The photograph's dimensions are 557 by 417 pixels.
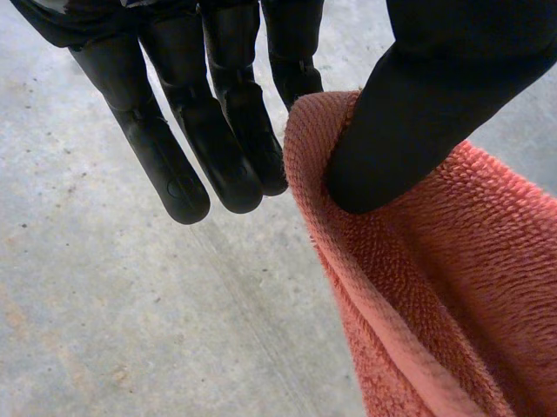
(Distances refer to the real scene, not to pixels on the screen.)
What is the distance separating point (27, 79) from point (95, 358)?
61.7cm

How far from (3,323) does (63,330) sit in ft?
0.313

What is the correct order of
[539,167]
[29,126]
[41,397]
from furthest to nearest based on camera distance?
[539,167] → [29,126] → [41,397]

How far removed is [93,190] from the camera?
69.6 cm

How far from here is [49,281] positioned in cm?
62.0

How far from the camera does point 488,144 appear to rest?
1.005m

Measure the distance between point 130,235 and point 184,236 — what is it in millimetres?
105

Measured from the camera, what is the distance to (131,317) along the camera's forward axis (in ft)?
2.080

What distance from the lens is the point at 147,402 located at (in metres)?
0.595

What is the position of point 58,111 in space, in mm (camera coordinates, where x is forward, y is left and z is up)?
(739, 481, 218)

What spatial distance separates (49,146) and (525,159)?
1.261 m

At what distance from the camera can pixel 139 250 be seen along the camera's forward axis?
677mm

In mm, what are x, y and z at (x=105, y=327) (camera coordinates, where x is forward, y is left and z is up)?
(618, 316, -213)

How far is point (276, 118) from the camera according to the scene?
0.863m

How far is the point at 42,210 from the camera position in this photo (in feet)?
2.168

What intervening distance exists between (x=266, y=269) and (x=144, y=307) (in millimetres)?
249

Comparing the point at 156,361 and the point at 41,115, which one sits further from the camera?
the point at 41,115

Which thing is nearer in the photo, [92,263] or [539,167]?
[92,263]

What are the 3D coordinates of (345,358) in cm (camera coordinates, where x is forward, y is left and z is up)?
(70.1, -13.7, -30.4)

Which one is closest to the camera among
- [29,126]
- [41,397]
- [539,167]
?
[41,397]

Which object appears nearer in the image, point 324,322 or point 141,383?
point 141,383

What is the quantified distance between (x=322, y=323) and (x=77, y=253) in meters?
0.505

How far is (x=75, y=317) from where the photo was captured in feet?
2.008
